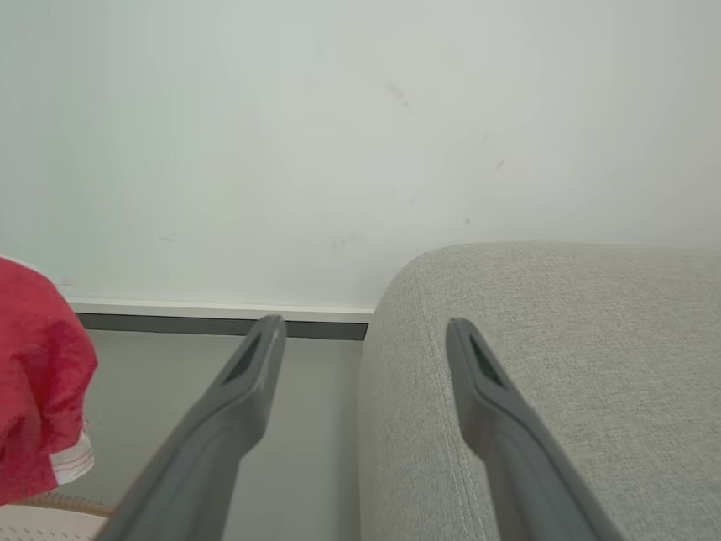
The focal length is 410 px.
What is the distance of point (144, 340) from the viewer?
29.37 inches

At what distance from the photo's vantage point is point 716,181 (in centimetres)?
62.3

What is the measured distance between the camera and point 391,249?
2.248ft

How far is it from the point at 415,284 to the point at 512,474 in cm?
31.4

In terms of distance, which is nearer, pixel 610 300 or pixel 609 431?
pixel 609 431

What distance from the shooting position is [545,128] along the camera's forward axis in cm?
58.6

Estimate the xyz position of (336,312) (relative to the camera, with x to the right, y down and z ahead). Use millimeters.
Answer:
(-43, 77, 740)

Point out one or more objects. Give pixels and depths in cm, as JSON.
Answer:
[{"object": "sofa", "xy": [630, 371], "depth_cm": 24.0}]

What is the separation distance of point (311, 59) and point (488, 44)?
0.740ft

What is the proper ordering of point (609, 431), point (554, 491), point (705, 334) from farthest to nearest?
point (705, 334) → point (609, 431) → point (554, 491)

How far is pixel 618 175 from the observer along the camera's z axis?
24.43 inches

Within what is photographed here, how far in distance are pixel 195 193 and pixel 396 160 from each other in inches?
12.04

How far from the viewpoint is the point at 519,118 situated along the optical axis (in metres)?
0.58

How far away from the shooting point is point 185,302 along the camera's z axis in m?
0.74

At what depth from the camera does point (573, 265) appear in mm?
351

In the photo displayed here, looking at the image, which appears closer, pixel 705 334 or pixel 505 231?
pixel 705 334

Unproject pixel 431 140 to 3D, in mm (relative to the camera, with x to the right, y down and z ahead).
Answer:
(101, -184, 595)

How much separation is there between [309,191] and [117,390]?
0.44 metres
